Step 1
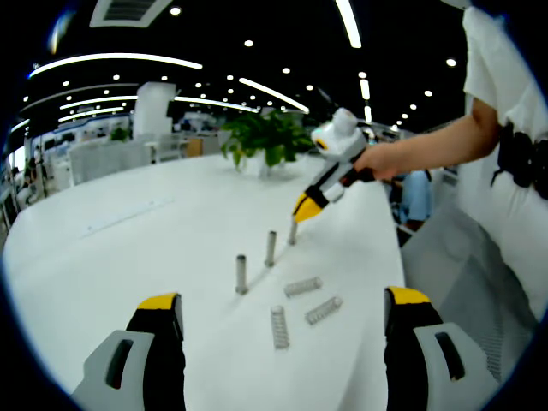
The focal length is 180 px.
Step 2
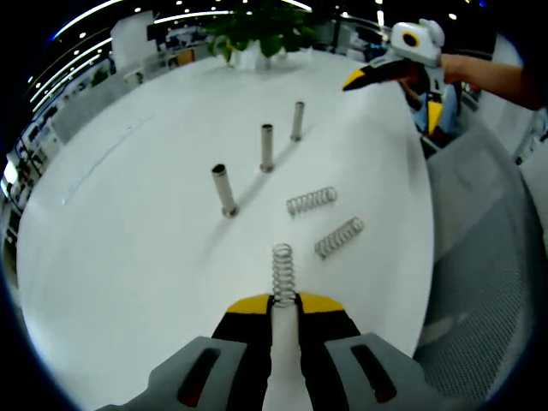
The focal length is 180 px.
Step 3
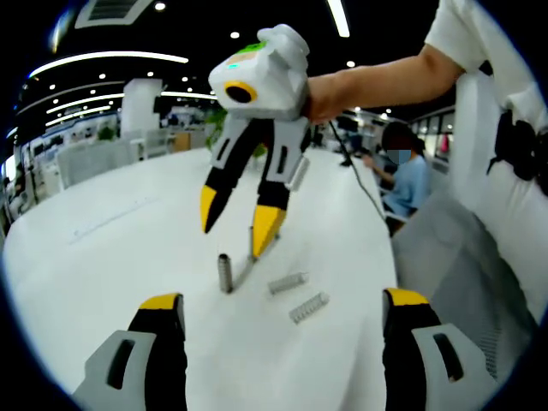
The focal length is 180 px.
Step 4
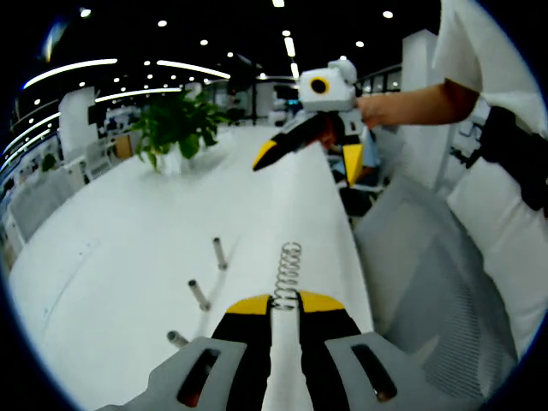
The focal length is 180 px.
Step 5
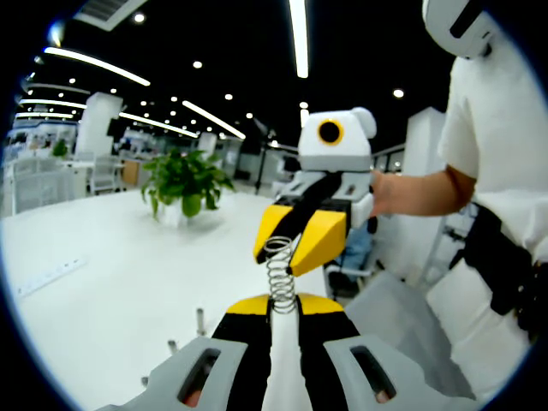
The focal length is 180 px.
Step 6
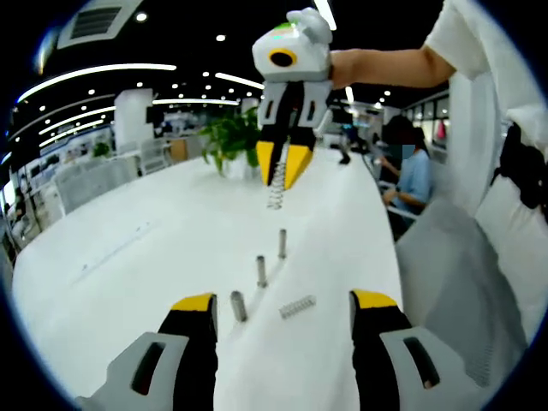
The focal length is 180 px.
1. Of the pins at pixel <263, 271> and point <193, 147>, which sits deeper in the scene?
Point <193, 147>.
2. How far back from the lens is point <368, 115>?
Roughly 177.8 in.
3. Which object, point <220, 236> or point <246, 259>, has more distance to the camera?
Point <220, 236>.
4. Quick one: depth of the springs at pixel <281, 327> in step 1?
Roughly 6.8 in.
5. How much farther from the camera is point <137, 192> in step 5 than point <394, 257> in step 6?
22.8 in.
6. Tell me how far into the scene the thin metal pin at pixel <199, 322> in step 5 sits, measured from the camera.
Roughly 8.7 in.
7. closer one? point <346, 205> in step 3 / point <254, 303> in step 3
Point <254, 303> in step 3.
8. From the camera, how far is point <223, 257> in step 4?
Roughly 10.4 in.
